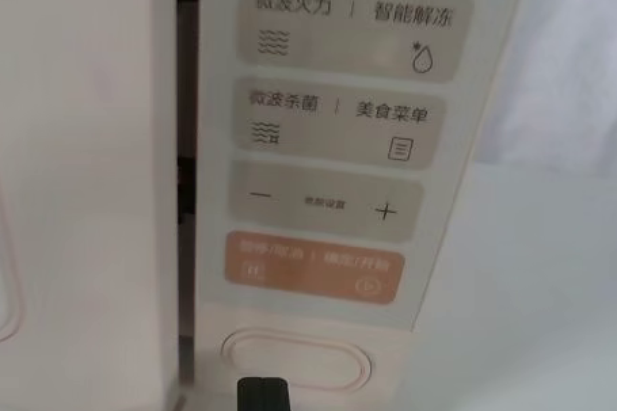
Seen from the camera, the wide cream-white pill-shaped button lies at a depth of 20.4 cm.
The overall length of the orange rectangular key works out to 5.8 cm.
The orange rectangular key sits 17.9 cm from the camera.
